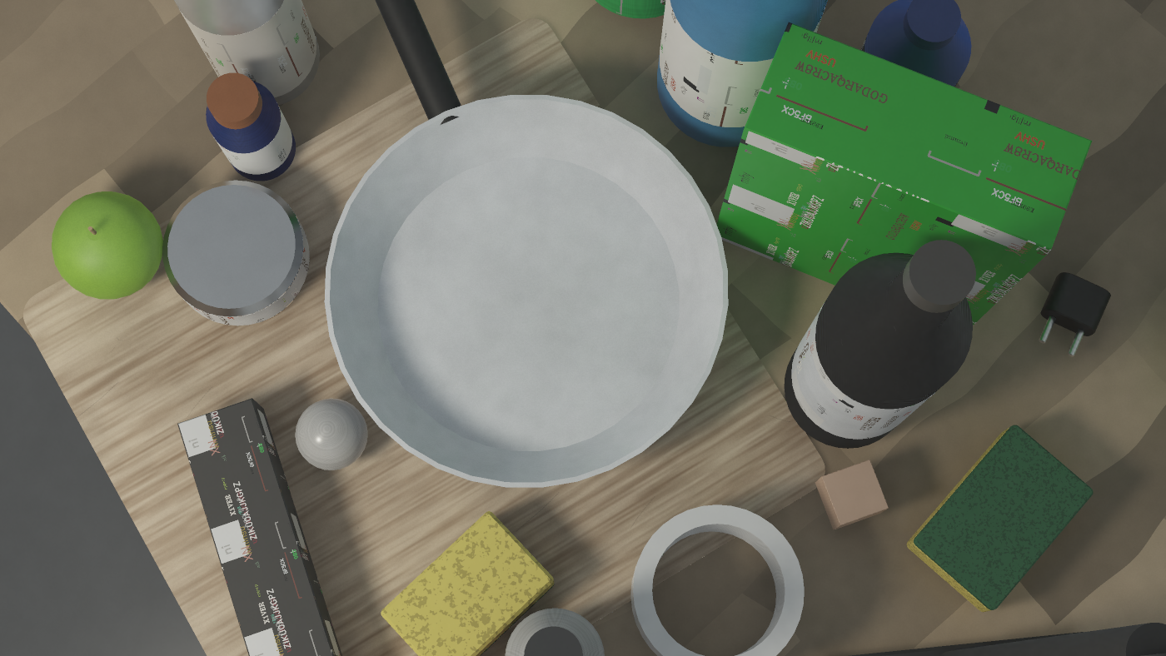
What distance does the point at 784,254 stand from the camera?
1099 millimetres

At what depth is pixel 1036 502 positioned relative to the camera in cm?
106.3

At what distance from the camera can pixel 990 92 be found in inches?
45.09

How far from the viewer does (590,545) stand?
108.6cm

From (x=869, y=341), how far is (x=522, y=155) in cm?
31.9

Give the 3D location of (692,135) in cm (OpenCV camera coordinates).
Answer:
(6.9, -12.1, 113.3)

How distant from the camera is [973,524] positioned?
1060mm

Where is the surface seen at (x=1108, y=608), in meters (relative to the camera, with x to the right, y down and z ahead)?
(0.314, 0.168, 1.080)

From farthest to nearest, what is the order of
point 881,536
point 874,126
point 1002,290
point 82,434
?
1. point 82,434
2. point 881,536
3. point 1002,290
4. point 874,126

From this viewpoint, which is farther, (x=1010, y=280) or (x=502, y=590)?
(x=502, y=590)

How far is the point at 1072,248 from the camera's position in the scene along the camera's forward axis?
1125 millimetres

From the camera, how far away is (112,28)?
1153 mm

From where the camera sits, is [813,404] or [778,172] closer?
[778,172]

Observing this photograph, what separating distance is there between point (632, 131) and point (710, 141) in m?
0.063

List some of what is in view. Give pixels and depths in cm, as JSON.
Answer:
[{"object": "box", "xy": [892, 170], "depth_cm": 90.9}, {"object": "ball", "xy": [331, 434], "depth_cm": 105.6}]

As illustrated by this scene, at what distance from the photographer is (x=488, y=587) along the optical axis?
1045mm

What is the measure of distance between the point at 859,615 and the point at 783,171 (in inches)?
11.41

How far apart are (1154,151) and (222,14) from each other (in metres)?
0.580
